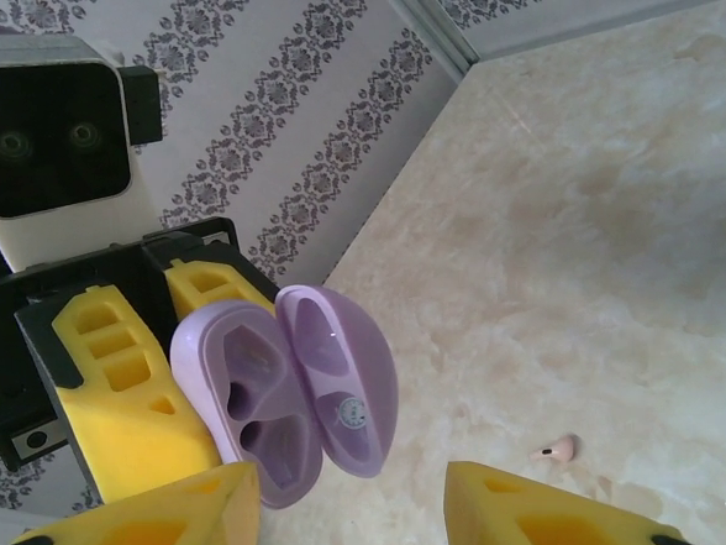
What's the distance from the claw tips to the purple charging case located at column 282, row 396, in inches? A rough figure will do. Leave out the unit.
1
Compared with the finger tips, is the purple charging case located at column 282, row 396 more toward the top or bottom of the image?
top
